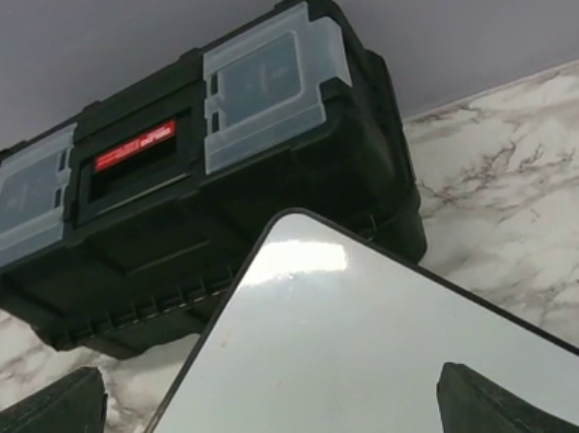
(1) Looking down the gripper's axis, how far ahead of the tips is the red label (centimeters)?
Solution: about 35.8 cm
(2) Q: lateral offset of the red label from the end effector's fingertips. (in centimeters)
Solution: left 10.6 cm
